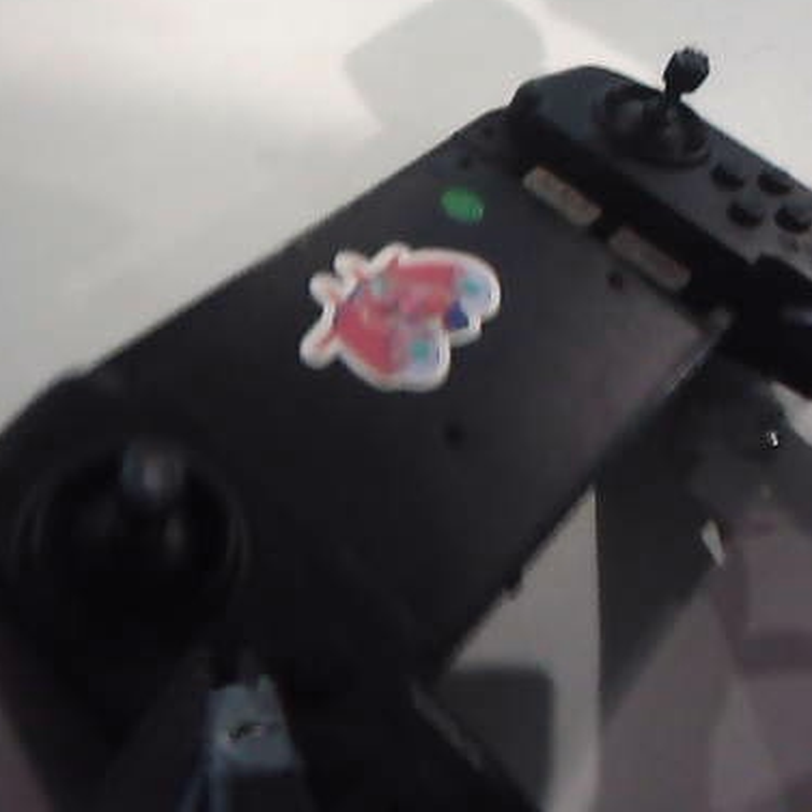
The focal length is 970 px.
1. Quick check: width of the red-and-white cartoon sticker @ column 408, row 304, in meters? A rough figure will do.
0.04
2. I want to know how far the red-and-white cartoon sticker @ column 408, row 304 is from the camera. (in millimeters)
209
